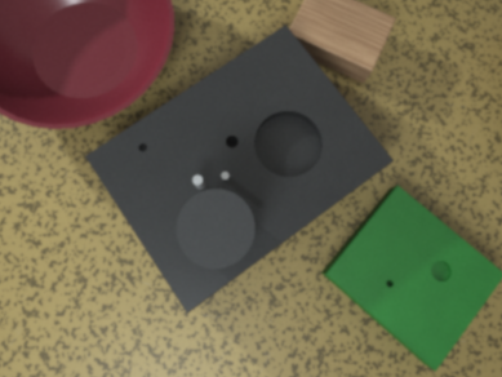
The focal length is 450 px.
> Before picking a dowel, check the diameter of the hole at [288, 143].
1.6 inches
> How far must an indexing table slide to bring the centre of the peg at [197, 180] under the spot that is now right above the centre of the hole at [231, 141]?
1.2 inches
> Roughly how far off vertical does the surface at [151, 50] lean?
43 degrees
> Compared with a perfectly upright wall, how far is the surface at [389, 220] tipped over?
90 degrees
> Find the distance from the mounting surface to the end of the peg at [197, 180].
0.7 inches
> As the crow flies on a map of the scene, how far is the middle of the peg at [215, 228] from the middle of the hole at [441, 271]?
5.3 inches
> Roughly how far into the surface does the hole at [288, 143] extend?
0.4 inches
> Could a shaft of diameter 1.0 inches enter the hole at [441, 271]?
no
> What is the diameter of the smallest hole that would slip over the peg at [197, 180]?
0.2 inches
